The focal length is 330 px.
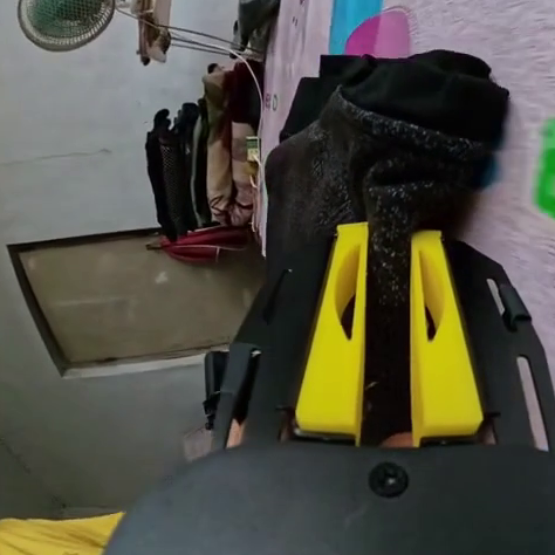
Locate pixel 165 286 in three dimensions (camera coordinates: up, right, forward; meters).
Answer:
(-0.057, -0.605, 1.780)

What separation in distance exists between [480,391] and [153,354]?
82.86 inches

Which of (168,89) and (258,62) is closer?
(258,62)

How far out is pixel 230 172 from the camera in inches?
40.00

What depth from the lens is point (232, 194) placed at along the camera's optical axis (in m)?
1.057

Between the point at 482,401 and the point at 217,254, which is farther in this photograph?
the point at 217,254

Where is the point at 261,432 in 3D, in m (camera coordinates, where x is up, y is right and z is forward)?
(-0.031, -0.005, 0.064)

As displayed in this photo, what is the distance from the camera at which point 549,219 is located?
3.52 inches

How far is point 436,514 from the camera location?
4.0 cm

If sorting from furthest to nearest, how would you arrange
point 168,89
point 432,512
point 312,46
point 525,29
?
point 168,89, point 312,46, point 525,29, point 432,512

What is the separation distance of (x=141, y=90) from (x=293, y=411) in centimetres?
154.7

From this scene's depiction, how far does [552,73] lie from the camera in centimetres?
7.4

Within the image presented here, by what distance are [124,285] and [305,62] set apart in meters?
1.610

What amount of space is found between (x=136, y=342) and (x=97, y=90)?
1312mm

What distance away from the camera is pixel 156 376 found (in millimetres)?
1973

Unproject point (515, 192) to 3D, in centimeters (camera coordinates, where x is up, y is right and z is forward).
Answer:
(3.2, 9.4, 10.4)

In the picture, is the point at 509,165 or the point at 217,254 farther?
the point at 217,254

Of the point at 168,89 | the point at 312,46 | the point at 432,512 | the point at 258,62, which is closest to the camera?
the point at 432,512

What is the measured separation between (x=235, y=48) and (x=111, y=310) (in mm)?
1491

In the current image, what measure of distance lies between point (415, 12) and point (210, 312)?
186.7cm

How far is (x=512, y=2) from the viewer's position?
0.081m

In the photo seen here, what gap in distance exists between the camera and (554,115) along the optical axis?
78 millimetres

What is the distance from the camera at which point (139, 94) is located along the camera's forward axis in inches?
49.31
